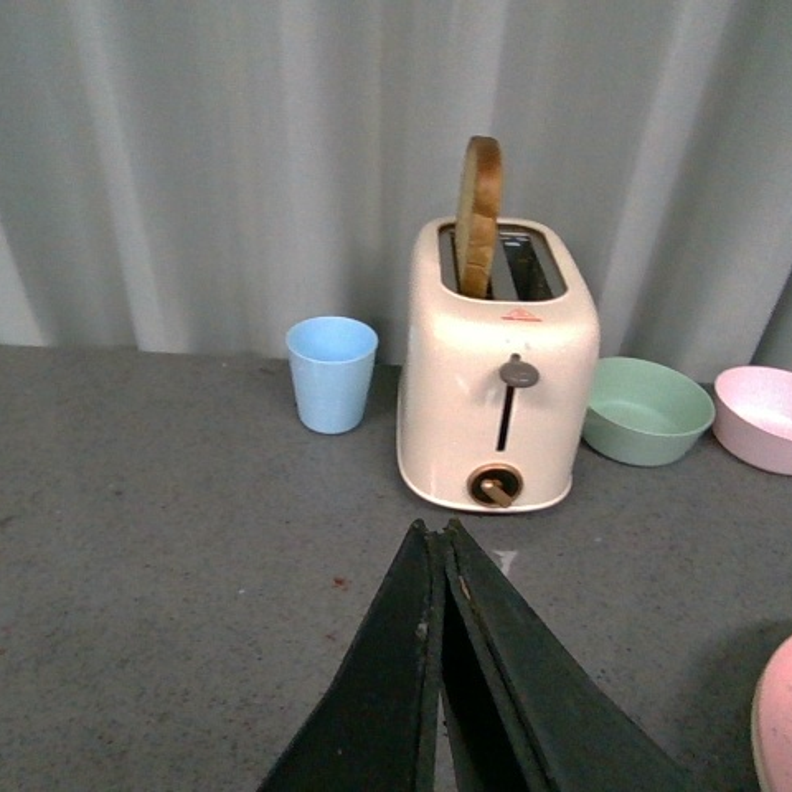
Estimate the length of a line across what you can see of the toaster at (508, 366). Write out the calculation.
True size ≈ 12.7 cm
Opposite edges: (407, 357), (593, 374)
Size in pixels = √((593 − 407)² + (374 − 357)²) = 187 px
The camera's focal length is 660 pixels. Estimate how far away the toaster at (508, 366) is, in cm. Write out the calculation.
Depth = focal length × true size ÷ size in pixels = 660 × 12.7 ÷ 187 = 44.8 cm
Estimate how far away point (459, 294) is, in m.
0.49
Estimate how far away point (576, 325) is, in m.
0.43
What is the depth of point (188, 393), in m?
0.65
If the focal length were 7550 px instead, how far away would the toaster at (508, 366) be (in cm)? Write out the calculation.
Depth = focal length × true size ÷ size in pixels = 7550 × 12.7 ÷ 187 = 512.8 cm
